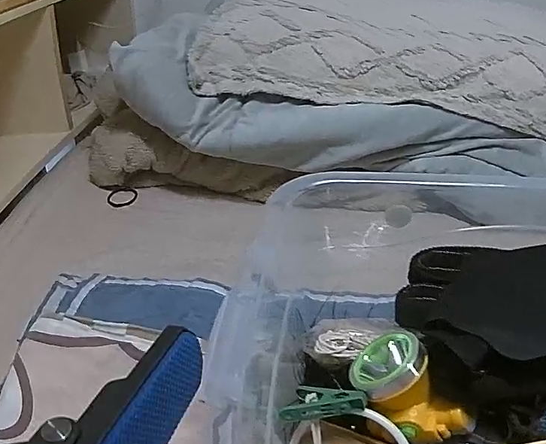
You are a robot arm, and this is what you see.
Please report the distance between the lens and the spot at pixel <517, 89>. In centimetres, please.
58.7 cm.

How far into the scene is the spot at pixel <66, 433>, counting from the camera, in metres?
0.077 m.

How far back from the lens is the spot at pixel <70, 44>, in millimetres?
1073 mm.

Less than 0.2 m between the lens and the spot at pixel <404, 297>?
No.

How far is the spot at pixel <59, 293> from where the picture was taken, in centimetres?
51.7 cm.

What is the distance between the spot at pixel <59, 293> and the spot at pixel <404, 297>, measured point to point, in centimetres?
41.4 cm.

